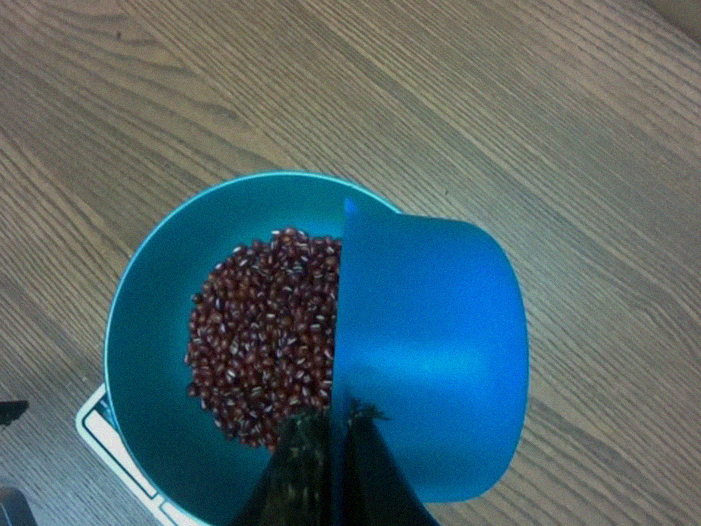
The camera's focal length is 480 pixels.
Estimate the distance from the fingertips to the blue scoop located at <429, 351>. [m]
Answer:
0.025 meters
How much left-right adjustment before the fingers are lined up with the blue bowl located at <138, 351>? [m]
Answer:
Left: 0.105 meters
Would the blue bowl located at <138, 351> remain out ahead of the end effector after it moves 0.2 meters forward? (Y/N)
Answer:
N
